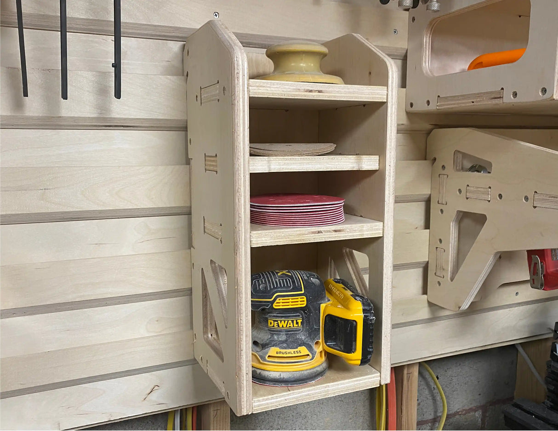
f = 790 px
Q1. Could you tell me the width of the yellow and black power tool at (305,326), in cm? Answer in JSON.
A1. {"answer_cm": 16.0}

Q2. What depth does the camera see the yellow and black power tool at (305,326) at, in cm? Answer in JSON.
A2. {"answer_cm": 102.8}

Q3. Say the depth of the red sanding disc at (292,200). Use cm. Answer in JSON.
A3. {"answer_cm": 104.1}

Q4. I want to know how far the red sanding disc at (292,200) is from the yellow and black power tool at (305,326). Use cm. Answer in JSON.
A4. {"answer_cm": 16.6}

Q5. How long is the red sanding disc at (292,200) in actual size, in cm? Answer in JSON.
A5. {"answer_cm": 12.4}

